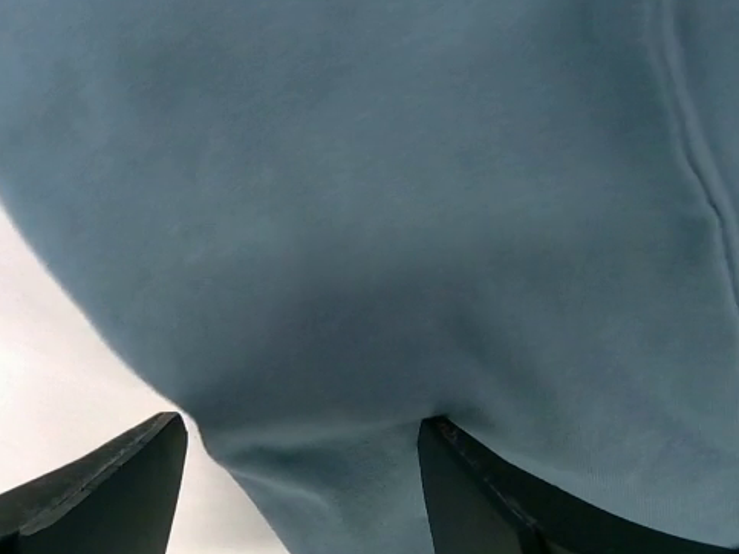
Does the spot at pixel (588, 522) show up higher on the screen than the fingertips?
no

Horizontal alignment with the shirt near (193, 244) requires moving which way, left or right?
left

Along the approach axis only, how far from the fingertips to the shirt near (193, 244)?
around 0.023 metres

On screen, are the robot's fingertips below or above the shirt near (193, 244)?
below

